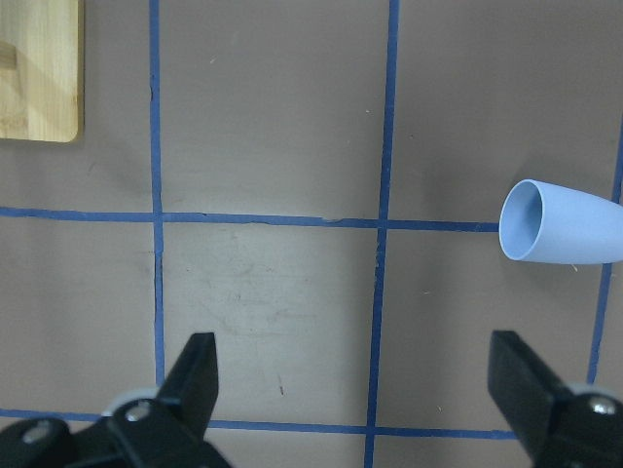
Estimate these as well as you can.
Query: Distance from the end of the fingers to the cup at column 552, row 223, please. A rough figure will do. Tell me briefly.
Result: About 31 cm.
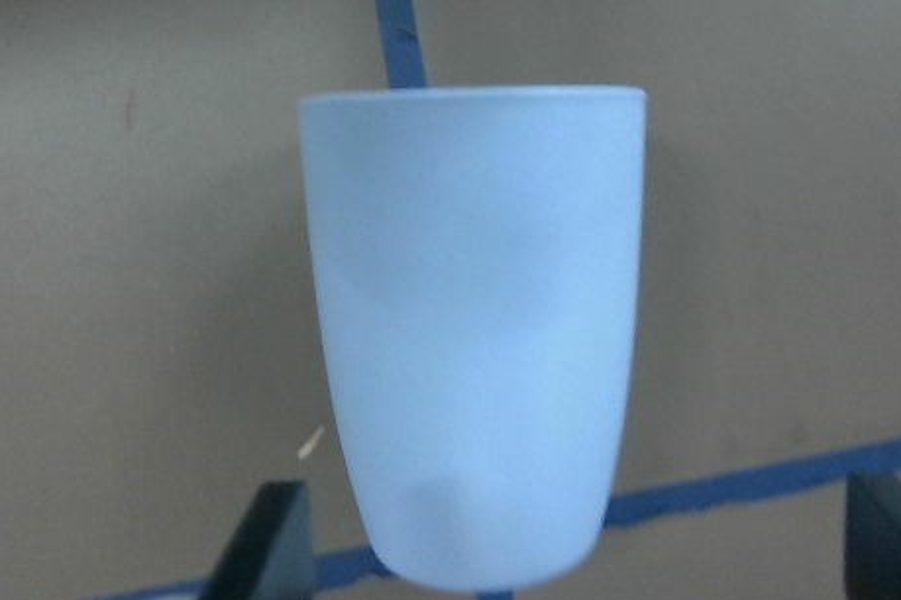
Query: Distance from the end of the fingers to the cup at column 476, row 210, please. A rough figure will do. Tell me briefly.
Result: About 6 cm.
